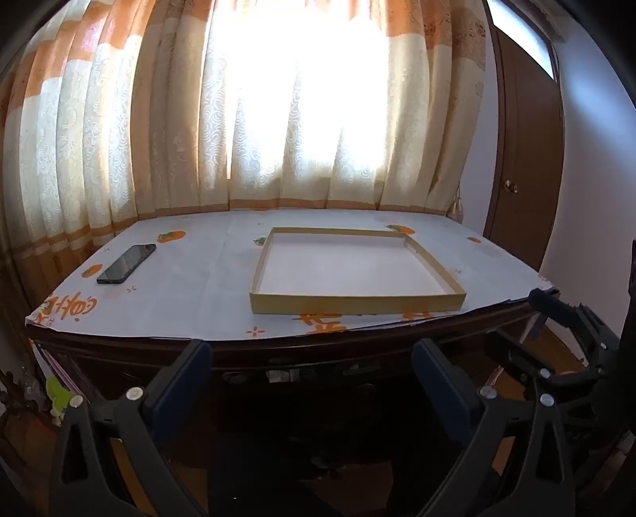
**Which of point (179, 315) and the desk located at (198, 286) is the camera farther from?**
The desk located at (198, 286)

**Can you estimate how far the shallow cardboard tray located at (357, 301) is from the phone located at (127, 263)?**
42.9 centimeters

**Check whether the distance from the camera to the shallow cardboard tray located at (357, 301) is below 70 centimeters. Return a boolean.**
True

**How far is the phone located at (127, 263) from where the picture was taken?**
37.9 centimeters

